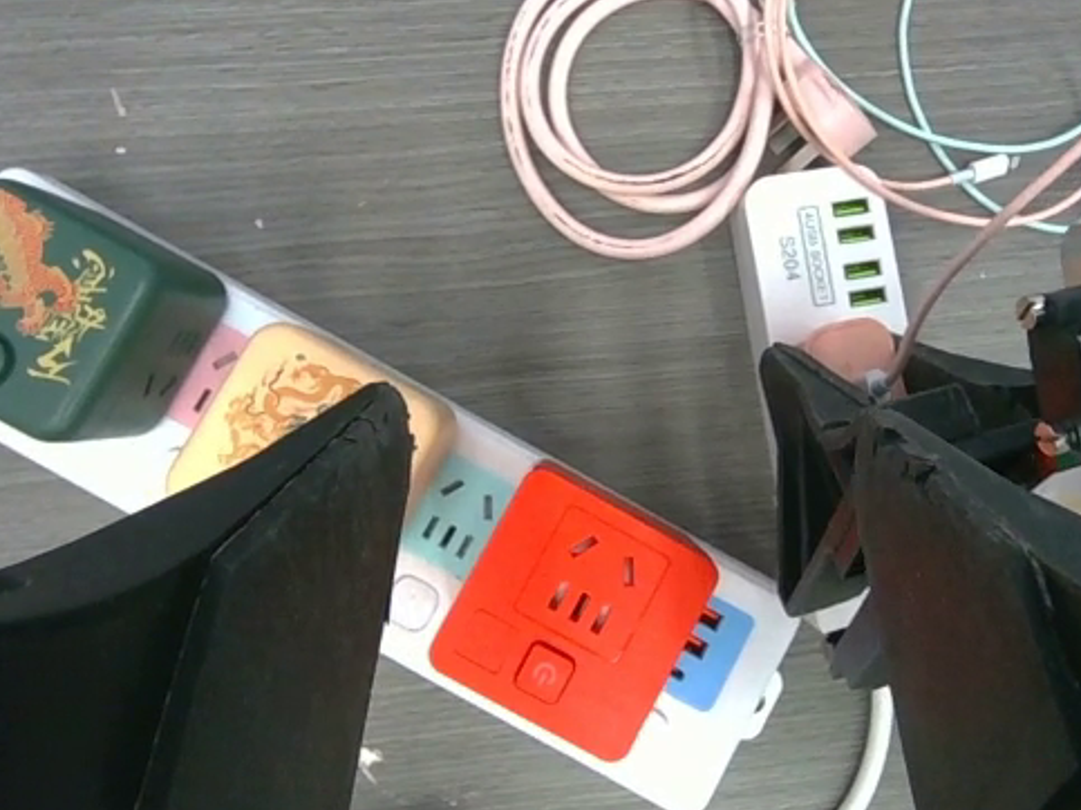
How far does the orange plug adapter at 591,585 lie from the point of view of this shot? -> 0.254m
How wide is the orange plug adapter at 591,585 where the fingers would close on it? -> 0.058m
